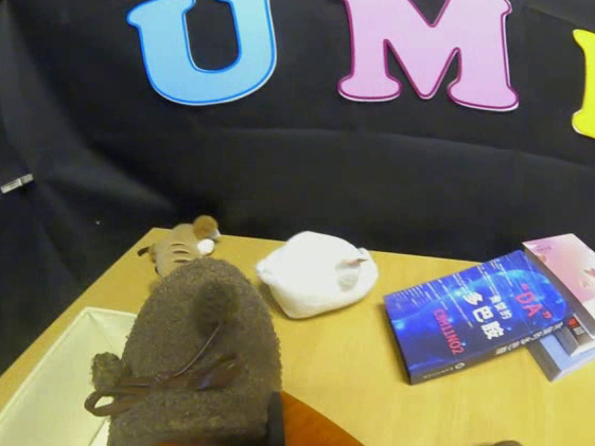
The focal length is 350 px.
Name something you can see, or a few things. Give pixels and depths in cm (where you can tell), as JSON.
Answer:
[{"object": "glossy book", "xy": [474, 317], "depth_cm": 43.7}, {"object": "wooden table", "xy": [532, 433]}, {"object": "brown fuzzy shoe", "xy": [196, 359]}]

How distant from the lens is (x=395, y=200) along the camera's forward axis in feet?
2.393

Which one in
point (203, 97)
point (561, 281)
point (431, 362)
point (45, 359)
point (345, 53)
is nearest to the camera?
point (45, 359)

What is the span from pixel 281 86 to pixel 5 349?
3.579 feet

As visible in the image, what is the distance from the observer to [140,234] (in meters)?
0.962

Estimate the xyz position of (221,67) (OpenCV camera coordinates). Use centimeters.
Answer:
(-14.9, -37.7, 64.7)

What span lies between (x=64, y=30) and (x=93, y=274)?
0.886 metres

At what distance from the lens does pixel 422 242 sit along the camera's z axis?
0.765m

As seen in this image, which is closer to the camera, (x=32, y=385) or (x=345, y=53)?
(x=32, y=385)

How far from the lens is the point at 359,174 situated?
2.354ft

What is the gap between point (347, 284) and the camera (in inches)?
19.93

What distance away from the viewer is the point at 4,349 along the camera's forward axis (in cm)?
68.0

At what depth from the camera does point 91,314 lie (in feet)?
1.177

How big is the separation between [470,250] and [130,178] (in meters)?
0.889

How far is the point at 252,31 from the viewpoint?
591 mm

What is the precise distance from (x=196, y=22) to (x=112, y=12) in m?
0.246

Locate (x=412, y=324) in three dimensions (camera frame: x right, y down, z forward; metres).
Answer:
(0.169, 0.164, 0.466)
